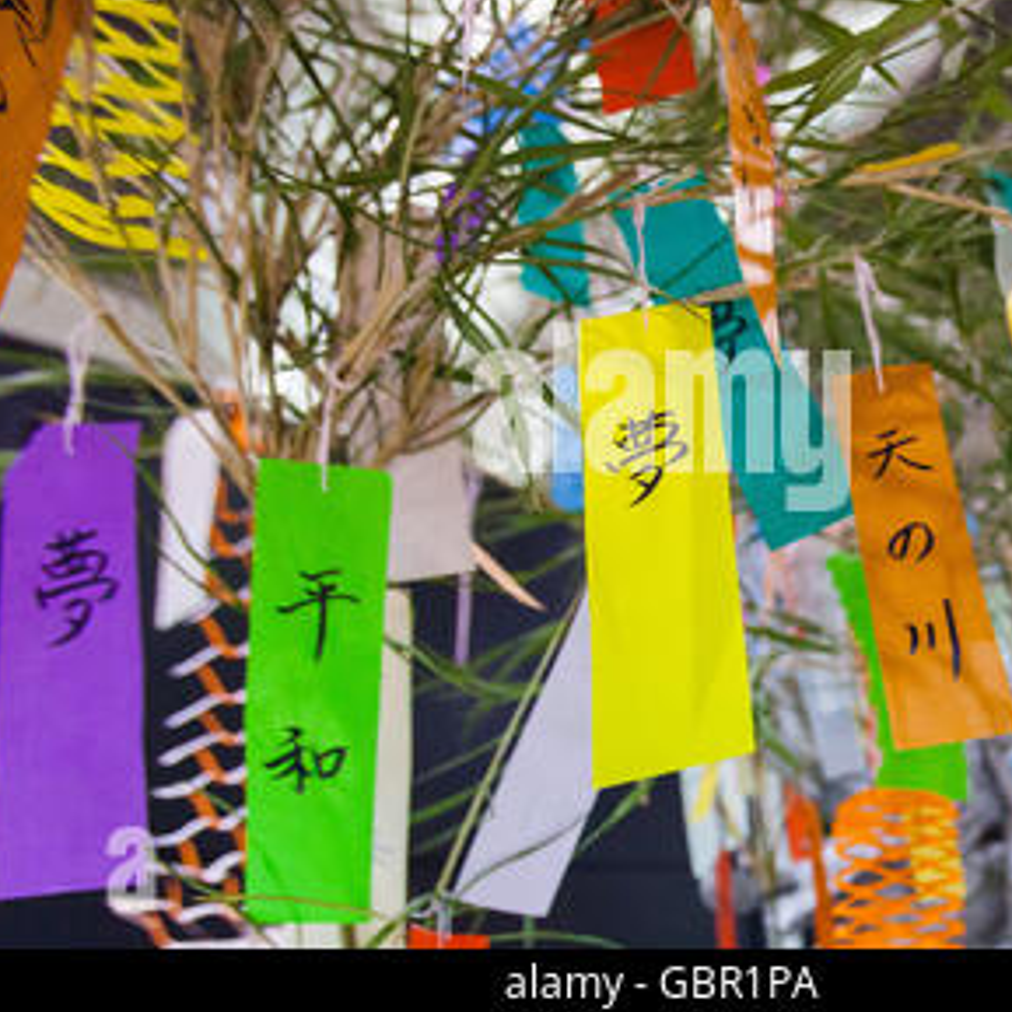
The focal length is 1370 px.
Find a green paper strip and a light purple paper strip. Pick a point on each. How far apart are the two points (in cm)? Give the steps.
Green paper strip: at (313, 691), depth ≈ 51.6 cm
Light purple paper strip: at (68, 667), depth ≈ 53.5 cm
Difference in the image plane ≈ 10.1 cm
Depth difference = 53.5 - 51.6 = 1.9 cm
Total distance = √(difference in the image plane² + depth difference²) = √(10.1² + 1.9²) = 10.3 cm
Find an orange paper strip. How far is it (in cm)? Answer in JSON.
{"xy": [922, 565], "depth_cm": 57.7}
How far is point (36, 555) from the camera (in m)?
0.556
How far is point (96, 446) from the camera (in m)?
0.577
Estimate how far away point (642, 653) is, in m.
0.490
